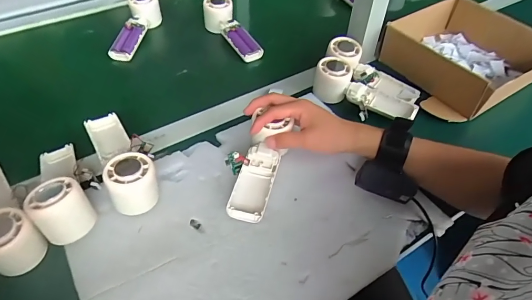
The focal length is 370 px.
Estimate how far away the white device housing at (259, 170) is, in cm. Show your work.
Opposite edges: (283, 118), (246, 222)
Real span ≈ 13.8 cm
Span in pixels = √((283 - 246)² + (222 - 118)²) = 110 px
Depth = focal length × real span / span in pixels = 370 × 13.8 / 110 = 46.4 cm
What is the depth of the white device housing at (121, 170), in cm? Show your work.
Opposite edges: (108, 114), (143, 213)
Real span ≈ 13.4 cm
Span in pixels = √((143 - 108)² + (213 - 114)²) = 105 px
Depth = focal length × real span / span in pixels = 370 × 13.4 / 105 = 47.2 cm
